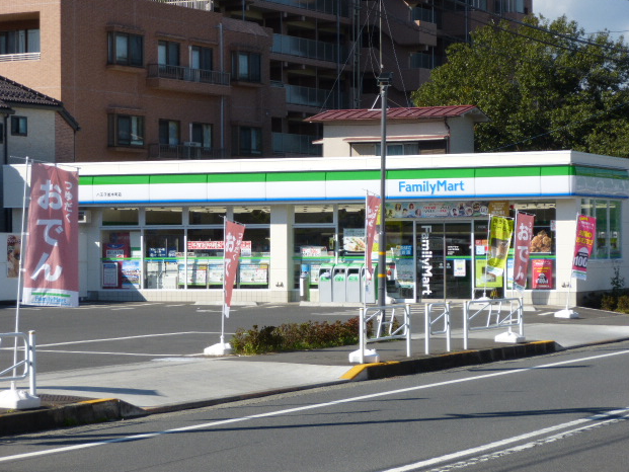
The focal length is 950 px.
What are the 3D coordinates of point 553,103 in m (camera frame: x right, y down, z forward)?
(11.47, -6.34, 45.46)

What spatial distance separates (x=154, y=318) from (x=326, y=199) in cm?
831

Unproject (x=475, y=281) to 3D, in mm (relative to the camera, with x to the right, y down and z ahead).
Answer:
(5341, 1495, 31419)

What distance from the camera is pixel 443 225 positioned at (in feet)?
104

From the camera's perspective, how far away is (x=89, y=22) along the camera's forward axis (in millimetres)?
41193

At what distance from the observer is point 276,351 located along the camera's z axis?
57.4 feet

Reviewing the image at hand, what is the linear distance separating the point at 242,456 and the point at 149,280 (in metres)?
25.8

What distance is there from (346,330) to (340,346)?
57 centimetres

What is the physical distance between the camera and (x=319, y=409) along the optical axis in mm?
11797

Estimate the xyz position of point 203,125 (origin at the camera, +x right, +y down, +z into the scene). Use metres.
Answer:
(-5.42, -5.40, 46.13)

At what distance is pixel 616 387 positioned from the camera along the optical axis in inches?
518

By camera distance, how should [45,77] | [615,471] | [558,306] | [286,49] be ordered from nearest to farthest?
[615,471], [558,306], [45,77], [286,49]

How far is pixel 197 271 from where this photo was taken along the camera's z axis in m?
33.7

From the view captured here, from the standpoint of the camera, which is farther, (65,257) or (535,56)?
(535,56)

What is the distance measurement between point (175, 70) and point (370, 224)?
24.0 metres

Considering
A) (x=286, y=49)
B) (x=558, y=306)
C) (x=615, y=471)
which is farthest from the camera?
(x=286, y=49)

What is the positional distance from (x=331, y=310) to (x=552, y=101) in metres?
21.2

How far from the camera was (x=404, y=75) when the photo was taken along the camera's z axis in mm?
56403

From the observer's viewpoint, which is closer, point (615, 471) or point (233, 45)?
point (615, 471)

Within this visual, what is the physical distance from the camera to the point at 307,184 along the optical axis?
32313 mm

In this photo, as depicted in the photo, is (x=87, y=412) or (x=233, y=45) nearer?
(x=87, y=412)

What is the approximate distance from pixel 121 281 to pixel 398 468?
89.4 feet

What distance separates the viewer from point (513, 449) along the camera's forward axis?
9.04 metres
